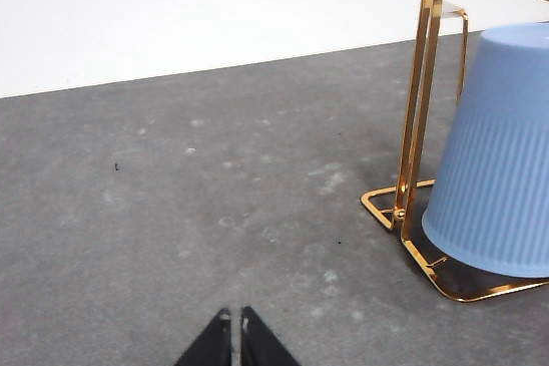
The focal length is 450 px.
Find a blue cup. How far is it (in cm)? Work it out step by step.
Pixel: (485, 217)
Opposite edges: (485, 31), (485, 269)
Size in pixels = 269 - 31 = 238 px
Physical size ~ 11.6 cm
Depth = focal length * physical size / size in pixels = 450 * 11.6 / 238 = 21.9 cm
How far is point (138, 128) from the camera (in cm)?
53.0
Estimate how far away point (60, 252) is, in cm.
34.4
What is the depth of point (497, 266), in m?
0.23
